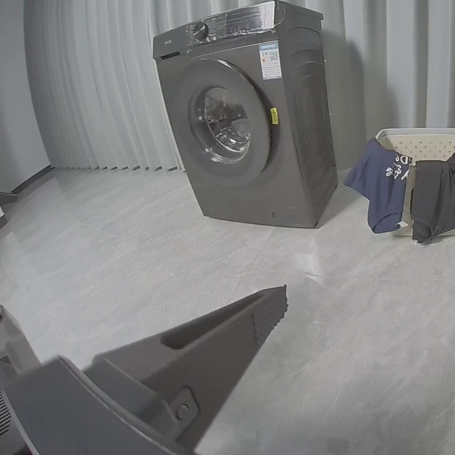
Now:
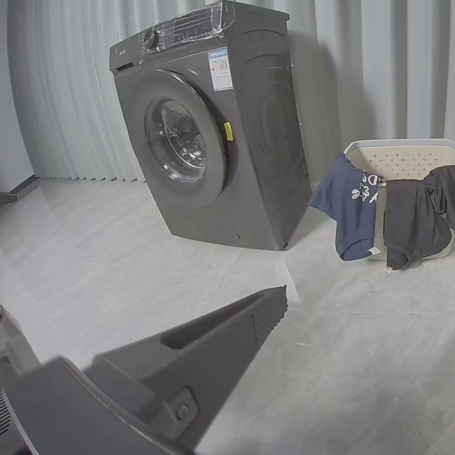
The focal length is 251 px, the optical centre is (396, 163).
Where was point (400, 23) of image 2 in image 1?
[422, 25]
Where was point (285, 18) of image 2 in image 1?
[320, 17]
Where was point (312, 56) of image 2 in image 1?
[340, 52]
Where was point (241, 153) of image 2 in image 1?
[283, 136]
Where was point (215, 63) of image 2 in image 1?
[265, 54]
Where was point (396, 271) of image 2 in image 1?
[420, 244]
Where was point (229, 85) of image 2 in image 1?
[278, 75]
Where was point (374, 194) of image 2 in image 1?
[406, 171]
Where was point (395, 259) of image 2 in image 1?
[420, 232]
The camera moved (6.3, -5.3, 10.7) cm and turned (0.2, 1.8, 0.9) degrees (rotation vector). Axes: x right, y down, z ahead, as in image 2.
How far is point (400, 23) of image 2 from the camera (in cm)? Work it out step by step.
In image 1: (422, 25)
Lens distortion: too large to triangulate
Depth by eye ≈ 101.0 cm
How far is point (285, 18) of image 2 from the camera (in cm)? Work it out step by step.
In image 1: (320, 17)
Lens distortion: too large to triangulate
Depth by eye ≈ 83.4 cm
